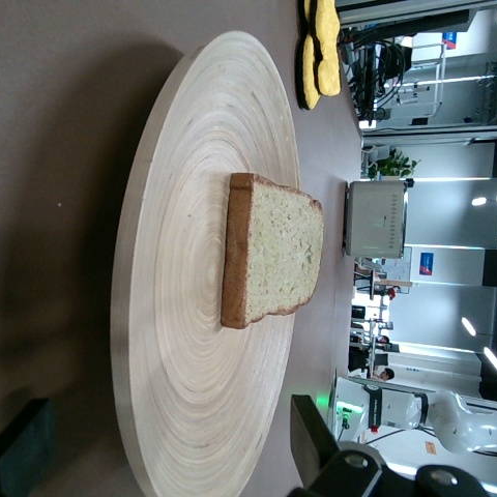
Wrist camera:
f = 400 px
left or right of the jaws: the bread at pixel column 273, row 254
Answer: Right, no doubt.
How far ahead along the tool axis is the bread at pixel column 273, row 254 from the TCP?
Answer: The bread at pixel column 273, row 254 is 6.7 in ahead.
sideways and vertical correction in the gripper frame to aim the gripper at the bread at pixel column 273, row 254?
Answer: It's 2.8 in to the right and 1.8 in up in the gripper's frame.
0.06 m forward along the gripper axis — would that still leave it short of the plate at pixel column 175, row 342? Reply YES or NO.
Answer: YES
